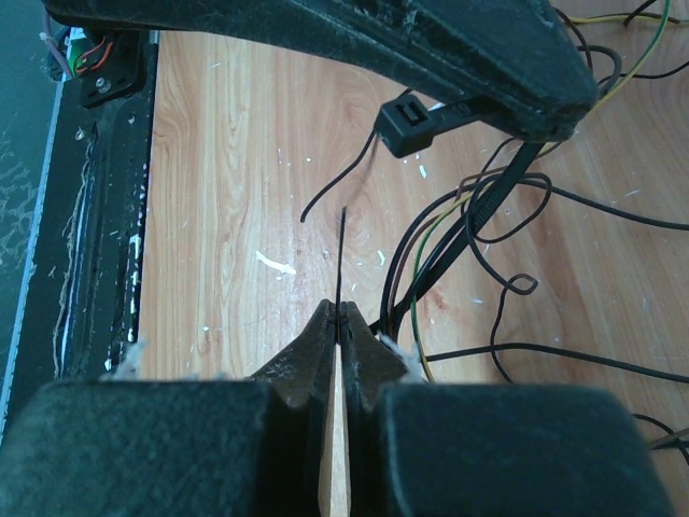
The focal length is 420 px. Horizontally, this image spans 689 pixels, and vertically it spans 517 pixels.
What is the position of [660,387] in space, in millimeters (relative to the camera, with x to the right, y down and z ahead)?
(136, 56, 177)

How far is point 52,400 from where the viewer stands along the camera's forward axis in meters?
0.03

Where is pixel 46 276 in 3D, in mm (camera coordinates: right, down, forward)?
(-245, 17, 344)

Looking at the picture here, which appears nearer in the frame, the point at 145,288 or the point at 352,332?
the point at 352,332

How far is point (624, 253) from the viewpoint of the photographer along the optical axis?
19.6 cm

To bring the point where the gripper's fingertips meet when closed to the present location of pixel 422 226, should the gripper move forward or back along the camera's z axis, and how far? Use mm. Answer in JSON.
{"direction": "forward", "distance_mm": 86}

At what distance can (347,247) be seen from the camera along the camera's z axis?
0.822 ft

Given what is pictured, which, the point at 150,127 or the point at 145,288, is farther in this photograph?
the point at 150,127

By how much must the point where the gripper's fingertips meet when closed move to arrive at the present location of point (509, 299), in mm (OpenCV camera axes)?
(91, 3, 60)

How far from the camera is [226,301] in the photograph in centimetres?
27.1

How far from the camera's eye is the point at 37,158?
40.2cm

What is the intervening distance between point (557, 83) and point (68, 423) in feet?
0.27

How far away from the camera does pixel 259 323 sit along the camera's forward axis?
0.26 meters

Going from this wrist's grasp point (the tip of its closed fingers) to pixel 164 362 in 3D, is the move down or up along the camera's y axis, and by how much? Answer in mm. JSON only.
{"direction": "down", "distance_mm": 51}

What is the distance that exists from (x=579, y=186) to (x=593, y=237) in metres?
0.03

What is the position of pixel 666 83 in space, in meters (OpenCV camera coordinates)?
(0.166, -0.088, 0.211)

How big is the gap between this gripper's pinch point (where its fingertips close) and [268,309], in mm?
116

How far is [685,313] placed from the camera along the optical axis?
18.1cm

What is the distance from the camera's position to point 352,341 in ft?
0.34

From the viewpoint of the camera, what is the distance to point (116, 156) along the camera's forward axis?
0.36 metres

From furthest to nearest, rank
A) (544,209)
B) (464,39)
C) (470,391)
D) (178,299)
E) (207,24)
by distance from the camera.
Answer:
(178,299) → (544,209) → (207,24) → (464,39) → (470,391)

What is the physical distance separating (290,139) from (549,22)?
0.758 feet

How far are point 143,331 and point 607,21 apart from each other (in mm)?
346

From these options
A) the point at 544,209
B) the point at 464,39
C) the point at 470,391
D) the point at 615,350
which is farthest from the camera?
the point at 544,209

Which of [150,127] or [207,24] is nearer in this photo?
[207,24]

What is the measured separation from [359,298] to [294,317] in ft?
0.14

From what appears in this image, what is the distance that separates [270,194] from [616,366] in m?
0.22
